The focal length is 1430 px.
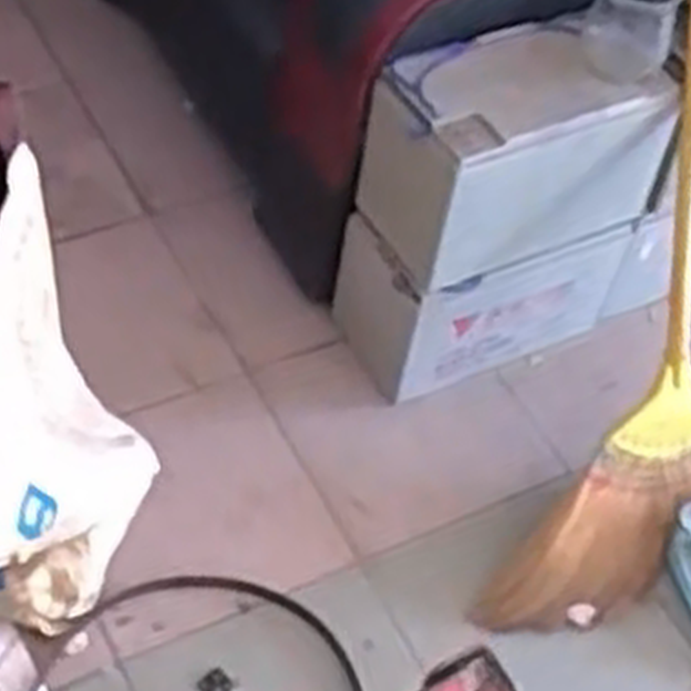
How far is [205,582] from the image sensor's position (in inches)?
64.92

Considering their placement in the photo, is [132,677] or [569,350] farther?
[569,350]

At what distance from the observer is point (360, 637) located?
1.649 metres

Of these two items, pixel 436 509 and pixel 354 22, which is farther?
pixel 436 509

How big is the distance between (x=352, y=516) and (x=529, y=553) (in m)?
0.225

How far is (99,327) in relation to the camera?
182.5 cm

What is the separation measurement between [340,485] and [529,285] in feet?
1.231

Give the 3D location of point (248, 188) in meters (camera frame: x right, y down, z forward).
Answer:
(-0.134, -0.218, 1.980)

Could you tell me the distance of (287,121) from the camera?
1.918 meters

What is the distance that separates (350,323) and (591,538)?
41.2cm

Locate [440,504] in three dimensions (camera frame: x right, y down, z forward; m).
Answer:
(0.123, 0.205, 1.881)

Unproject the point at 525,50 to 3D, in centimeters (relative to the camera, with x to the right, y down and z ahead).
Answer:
(20.5, -33.5, 161.0)

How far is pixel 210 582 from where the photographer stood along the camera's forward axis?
1.650 m

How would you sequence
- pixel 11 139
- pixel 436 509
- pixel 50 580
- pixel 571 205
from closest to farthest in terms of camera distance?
pixel 11 139 → pixel 50 580 → pixel 571 205 → pixel 436 509

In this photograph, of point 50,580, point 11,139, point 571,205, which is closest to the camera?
point 11,139

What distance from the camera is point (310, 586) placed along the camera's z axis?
65.51 inches

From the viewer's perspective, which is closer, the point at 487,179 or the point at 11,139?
the point at 11,139

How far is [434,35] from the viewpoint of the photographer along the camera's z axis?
1575 mm

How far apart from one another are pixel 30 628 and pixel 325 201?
64.1 cm

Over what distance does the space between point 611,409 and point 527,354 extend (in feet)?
0.426

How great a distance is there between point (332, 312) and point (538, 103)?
0.434 m

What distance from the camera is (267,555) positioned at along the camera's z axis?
1735 mm

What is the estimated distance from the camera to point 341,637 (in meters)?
1.652
